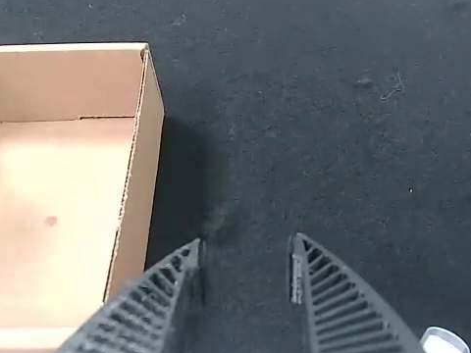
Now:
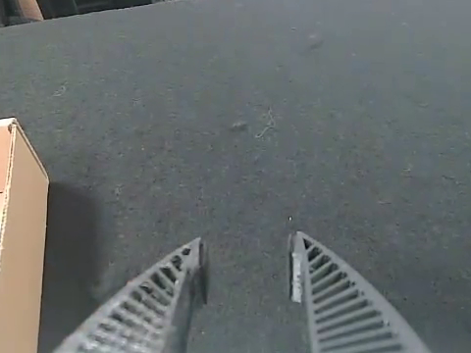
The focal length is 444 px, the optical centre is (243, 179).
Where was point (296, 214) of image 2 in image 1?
[418, 187]
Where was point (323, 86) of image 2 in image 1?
[462, 53]
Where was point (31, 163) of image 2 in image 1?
[158, 89]
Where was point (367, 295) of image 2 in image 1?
on the gripper
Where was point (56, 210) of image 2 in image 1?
[170, 140]
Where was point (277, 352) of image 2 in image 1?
hidden
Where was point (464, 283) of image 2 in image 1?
out of view
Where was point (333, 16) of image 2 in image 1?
out of view
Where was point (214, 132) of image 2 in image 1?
[336, 86]
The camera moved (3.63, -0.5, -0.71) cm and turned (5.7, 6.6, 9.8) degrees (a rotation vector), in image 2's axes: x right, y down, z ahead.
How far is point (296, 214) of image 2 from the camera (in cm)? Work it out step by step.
In image 1: (418, 187)
Lens distortion: small
Corrected for the turn = (418, 187) rotated by (-5.7, -6.6, -9.8) degrees = (364, 205)
Parallax in x = 364 - 296 = 68 px
Pixels from centre = 364 - 243 = 121 px
Depth = (focal length * move right - pixels from centre * move ahead) / parallax = (444 * 3.63 - 121 * (-0.71)) / 68 = (1611.72 - (-85.91)) / 68 = 1697.63 / 68 = 25.0 cm
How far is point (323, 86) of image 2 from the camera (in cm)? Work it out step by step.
In image 1: (462, 53)
Lens distortion: small
Corrected for the turn = (462, 53) rotated by (-5.7, -6.6, -9.8) degrees = (378, 75)
Parallax in x = 378 - 323 = 55 px
Pixels from centre = 378 - 243 = 135 px
Depth = (focal length * move right - pixels from centre * move ahead) / parallax = (444 * 3.63 - 135 * (-0.71)) / 55 = (1611.72 - (-95.85)) / 55 = 1707.57 / 55 = 31.0 cm
